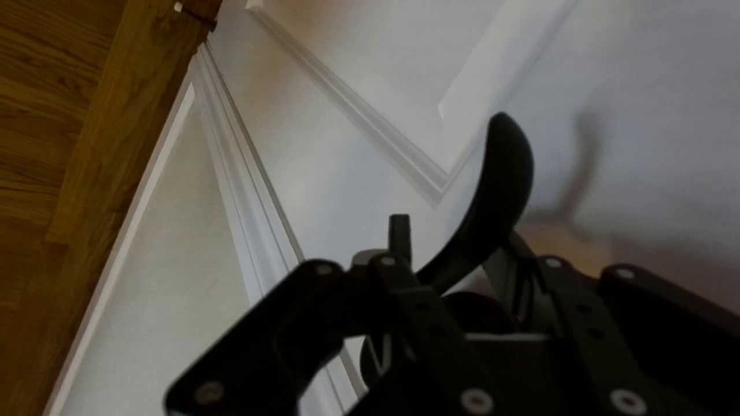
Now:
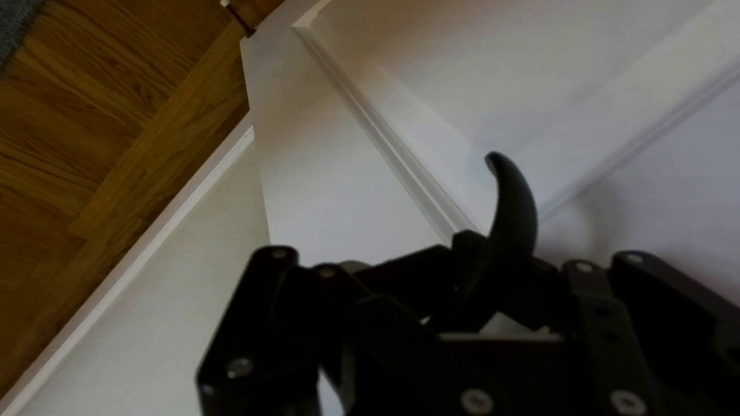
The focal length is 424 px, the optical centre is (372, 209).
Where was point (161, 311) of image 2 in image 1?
[144, 291]
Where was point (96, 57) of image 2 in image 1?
[7, 57]
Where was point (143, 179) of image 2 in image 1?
[102, 172]
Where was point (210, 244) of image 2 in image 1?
[172, 216]
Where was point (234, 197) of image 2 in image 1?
[184, 165]
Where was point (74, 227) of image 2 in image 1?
[51, 236]
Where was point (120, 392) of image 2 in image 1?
[125, 373]
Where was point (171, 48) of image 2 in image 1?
[81, 28]
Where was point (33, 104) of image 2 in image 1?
out of view
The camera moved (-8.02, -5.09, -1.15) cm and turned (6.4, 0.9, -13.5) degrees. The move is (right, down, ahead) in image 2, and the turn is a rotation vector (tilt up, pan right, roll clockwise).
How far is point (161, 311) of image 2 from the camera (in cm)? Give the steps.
Match in image 1: (144, 291)
Lens distortion: small
With the camera's turn undone = (144, 291) rotated by (-6.4, -0.9, 13.5) degrees = (112, 283)
Parallax in x = 112 - 161 = -49 px
Pixels from centre = 112 - 372 = -260 px
Depth = (focal length × move right - pixels from centre × move ahead) / parallax = (424 × (-8.02) - (-260) × (-1.15)) / (-49) = (-3400.48 - 299) / (-49) = -3699.48 / (-49) = 75.5 cm
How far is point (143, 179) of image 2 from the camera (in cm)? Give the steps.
Match in image 1: (102, 172)
Lens distortion: small
With the camera's turn undone = (102, 172) rotated by (-6.4, -0.9, 13.5) degrees = (106, 156)
Parallax in x = 106 - 143 = -37 px
Pixels from centre = 106 - 372 = -266 px
Depth = (focal length × move right - pixels from centre × move ahead) / parallax = (424 × (-8.02) - (-266) × (-1.15)) / (-37) = (-3400.48 - 305.9) / (-37) = -3706.38 / (-37) = 100.2 cm
